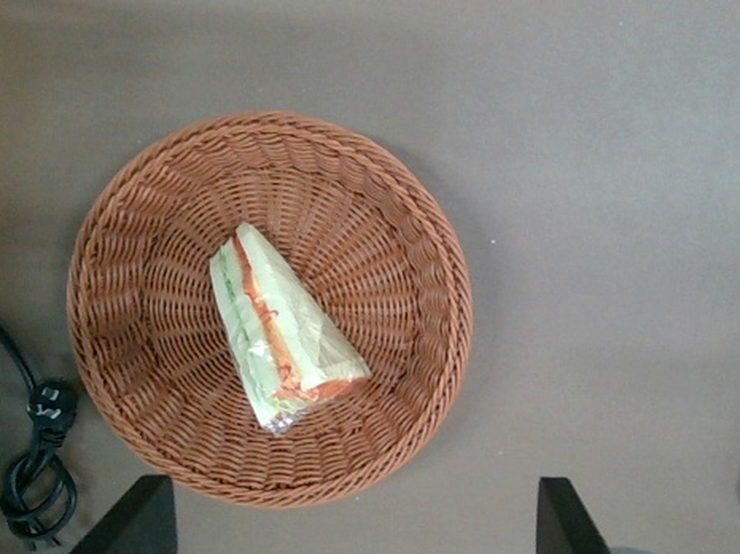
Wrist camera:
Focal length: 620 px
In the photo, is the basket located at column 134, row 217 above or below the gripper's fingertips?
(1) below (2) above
2
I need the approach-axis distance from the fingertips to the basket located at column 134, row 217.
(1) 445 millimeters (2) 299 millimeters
2
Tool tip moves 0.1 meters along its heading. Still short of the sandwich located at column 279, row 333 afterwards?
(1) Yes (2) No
1
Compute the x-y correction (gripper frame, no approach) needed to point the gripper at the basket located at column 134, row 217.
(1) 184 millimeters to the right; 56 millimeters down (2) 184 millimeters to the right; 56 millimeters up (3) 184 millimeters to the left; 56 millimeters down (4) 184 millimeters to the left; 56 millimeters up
4
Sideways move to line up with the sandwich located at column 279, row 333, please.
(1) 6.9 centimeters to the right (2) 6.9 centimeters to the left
2
